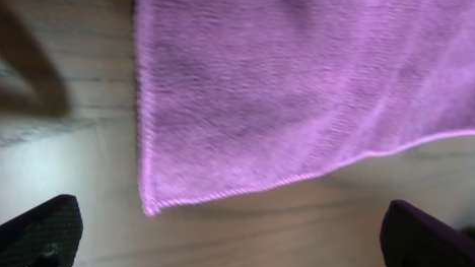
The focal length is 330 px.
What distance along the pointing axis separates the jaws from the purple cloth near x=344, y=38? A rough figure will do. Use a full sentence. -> Along where the gripper points, the separation between its tips and the purple cloth near x=344, y=38 is 7 cm.
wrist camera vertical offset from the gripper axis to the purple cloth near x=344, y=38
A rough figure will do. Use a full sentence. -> On the wrist cam picture, the purple cloth near x=344, y=38 is away from where the fingers aim, vertically, by 3 cm up.
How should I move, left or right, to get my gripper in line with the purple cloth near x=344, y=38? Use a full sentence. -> Measured against the claw, the purple cloth near x=344, y=38 lies right.
